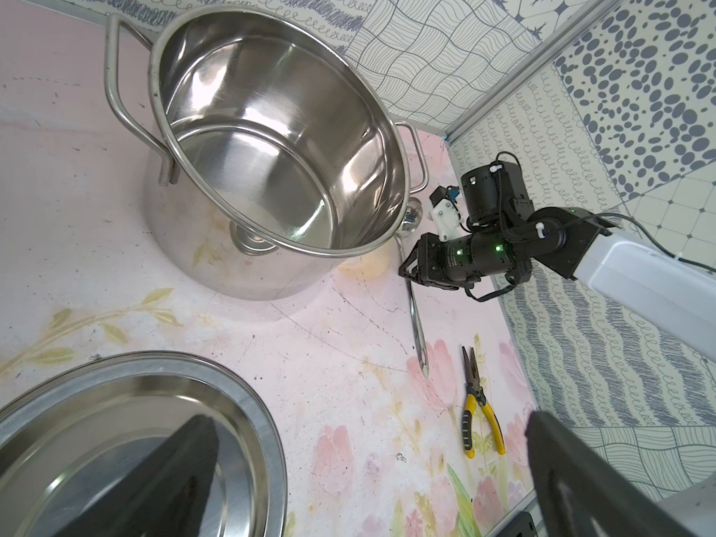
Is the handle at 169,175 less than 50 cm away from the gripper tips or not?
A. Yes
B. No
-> A.
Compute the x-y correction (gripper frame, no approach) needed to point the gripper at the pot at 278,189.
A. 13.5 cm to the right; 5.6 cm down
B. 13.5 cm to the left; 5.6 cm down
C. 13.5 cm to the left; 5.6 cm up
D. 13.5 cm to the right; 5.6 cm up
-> B.
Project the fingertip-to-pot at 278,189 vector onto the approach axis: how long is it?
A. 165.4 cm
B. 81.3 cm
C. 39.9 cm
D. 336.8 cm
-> C.
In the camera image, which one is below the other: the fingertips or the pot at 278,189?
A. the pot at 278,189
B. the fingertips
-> B.
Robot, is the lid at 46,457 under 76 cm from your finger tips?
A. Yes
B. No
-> A.
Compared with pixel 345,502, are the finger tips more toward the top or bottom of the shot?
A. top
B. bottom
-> A.
